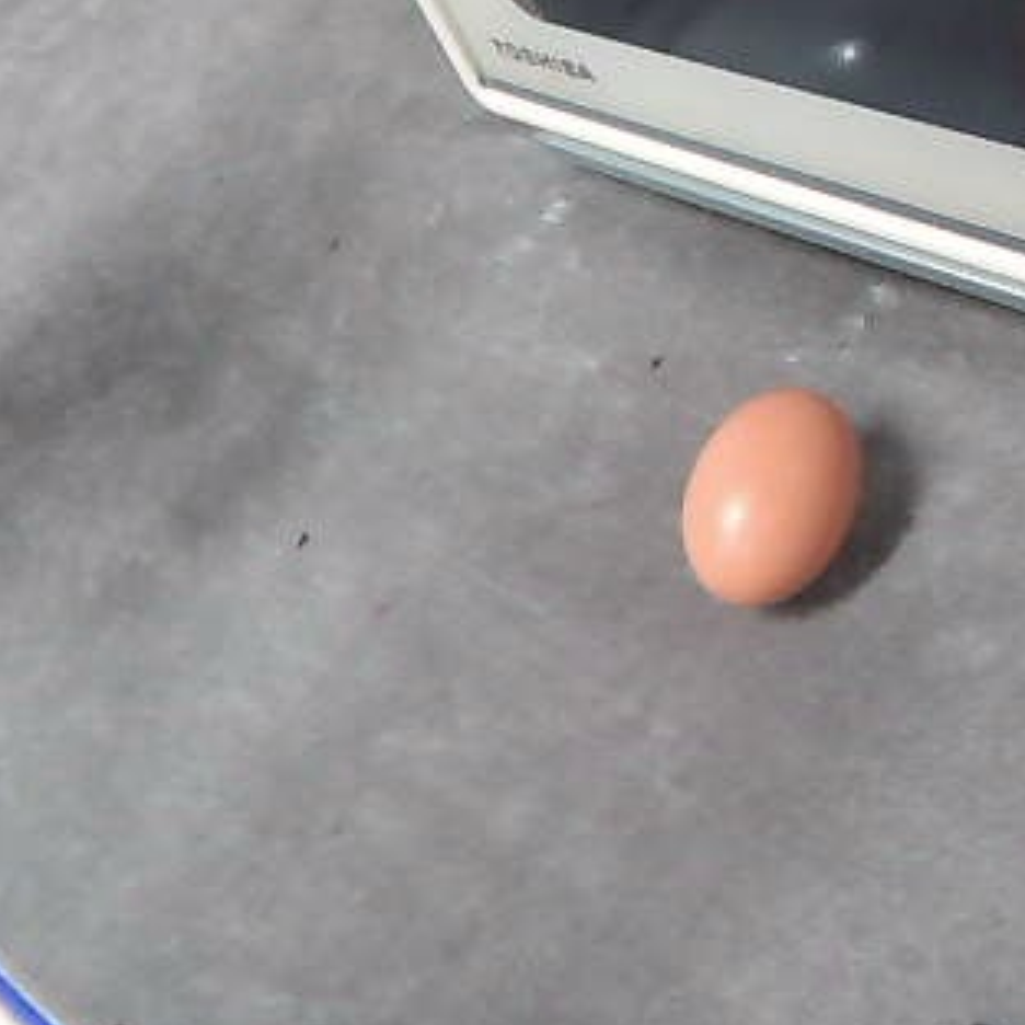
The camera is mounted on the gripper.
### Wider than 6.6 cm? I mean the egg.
Nope

